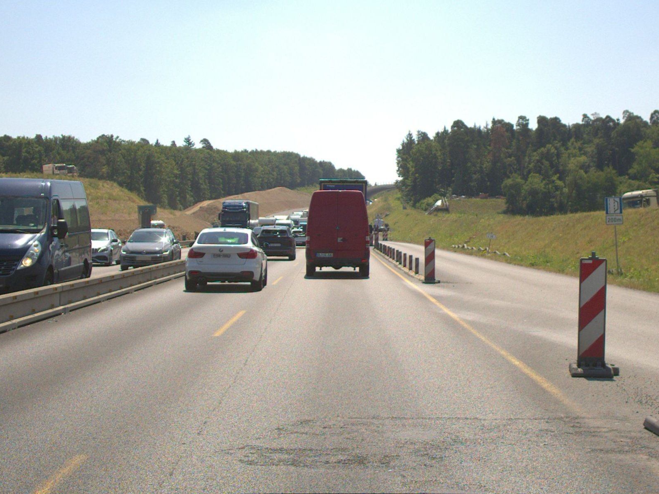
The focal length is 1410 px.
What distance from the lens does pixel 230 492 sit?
8190 millimetres

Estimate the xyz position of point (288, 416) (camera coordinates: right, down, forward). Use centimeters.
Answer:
(-33, 136, 1137)

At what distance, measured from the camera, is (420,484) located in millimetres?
8451

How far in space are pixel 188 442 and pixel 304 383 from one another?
3.70 meters

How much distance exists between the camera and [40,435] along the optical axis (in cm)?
1030

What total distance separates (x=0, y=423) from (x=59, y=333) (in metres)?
8.86

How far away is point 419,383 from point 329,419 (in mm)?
3018

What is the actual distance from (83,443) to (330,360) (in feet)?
21.2

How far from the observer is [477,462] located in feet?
30.5

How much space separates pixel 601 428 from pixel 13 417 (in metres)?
4.62

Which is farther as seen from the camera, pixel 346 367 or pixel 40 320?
pixel 40 320

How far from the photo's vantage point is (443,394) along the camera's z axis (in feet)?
42.5

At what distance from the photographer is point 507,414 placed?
11605 mm

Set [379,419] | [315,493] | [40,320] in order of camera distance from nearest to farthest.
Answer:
[315,493], [379,419], [40,320]

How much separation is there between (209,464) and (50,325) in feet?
41.9

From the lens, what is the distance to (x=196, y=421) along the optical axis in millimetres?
11083

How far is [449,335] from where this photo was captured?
1985 centimetres

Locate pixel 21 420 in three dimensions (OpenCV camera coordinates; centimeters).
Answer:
(-241, 135, 1108)

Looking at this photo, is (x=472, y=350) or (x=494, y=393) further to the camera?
(x=472, y=350)

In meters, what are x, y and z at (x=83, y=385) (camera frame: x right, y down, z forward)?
(-2.36, 1.33, 13.62)

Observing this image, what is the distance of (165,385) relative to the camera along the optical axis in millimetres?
13536

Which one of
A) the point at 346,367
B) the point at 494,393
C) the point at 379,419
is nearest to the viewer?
the point at 379,419

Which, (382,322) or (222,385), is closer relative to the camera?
(222,385)
